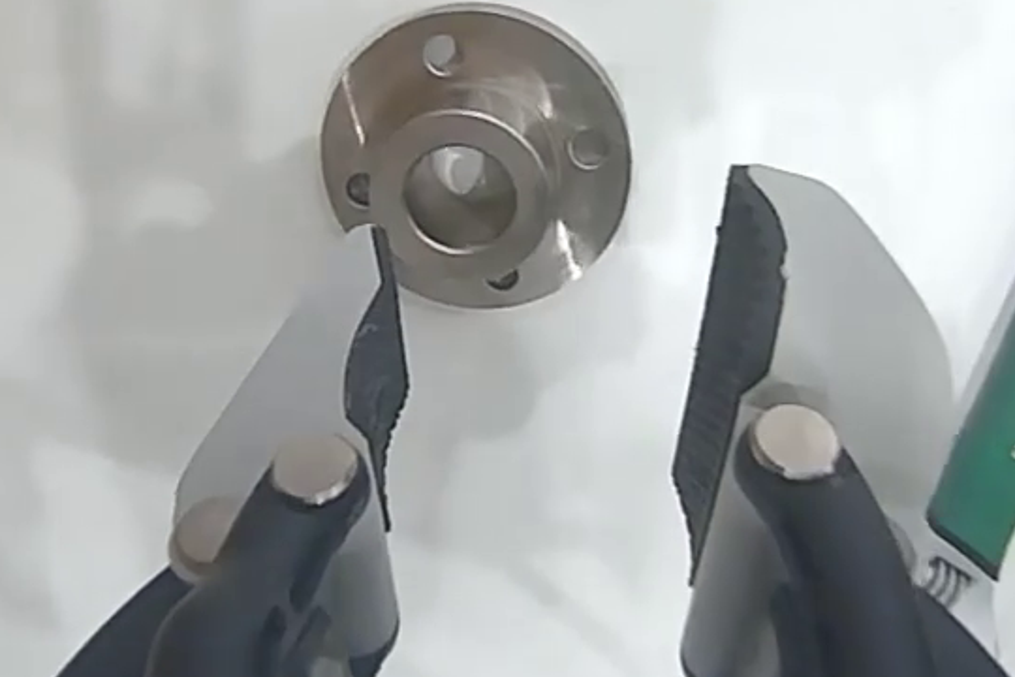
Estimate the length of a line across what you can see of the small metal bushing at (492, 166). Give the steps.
Real size ≈ 5.4 cm
Edges: (364, 45), (593, 261)
Size in the image = √((593 − 364)² + (261 − 45)²) = 315 px
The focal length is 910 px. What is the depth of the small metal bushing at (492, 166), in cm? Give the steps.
Depth = focal length × real size / size in the image = 910 × 5.4 / 315 = 15.6 cm
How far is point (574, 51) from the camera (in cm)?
15.2
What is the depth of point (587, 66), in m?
0.153
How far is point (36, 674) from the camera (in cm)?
23.7
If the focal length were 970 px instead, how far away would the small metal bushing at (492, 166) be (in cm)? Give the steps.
Depth = focal length × real size / size in the image = 970 × 5.4 / 315 = 16.6 cm
